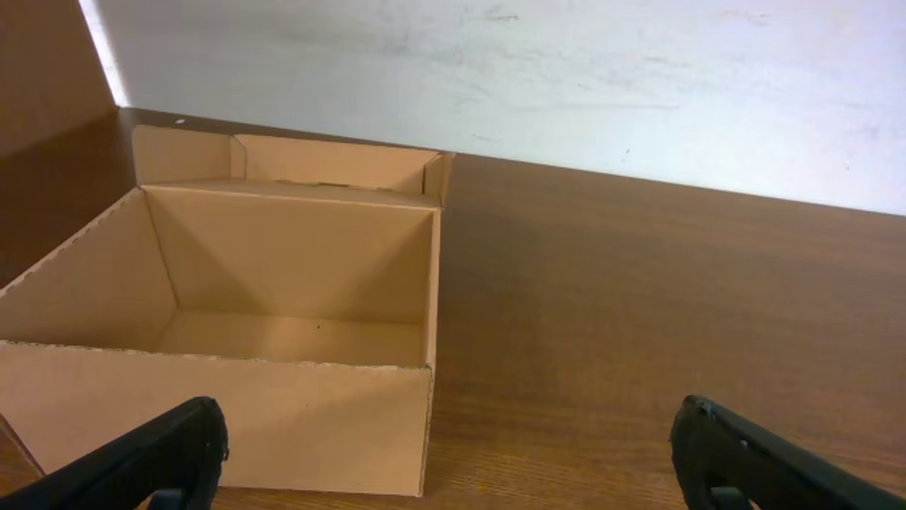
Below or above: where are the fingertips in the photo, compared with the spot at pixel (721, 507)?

above

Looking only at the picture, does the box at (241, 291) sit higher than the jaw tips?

yes

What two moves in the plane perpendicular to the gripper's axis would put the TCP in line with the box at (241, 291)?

15.2 centimeters to the left / 9.4 centimeters down

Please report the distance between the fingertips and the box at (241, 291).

approximately 27.7 centimeters

